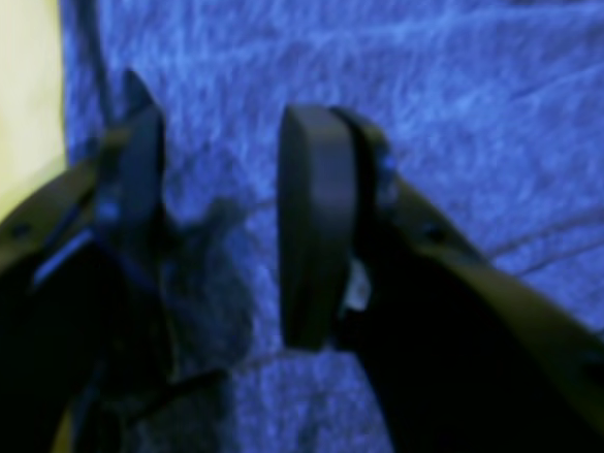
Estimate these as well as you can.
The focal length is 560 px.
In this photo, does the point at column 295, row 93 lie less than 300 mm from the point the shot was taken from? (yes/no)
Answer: Yes
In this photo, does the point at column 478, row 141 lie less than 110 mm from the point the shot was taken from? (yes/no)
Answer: No
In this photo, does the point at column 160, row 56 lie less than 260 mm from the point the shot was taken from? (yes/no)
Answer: Yes
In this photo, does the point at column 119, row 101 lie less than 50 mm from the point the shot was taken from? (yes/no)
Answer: No
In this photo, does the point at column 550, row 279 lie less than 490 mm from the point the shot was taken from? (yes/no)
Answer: Yes
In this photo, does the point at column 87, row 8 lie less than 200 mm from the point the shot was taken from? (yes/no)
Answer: Yes
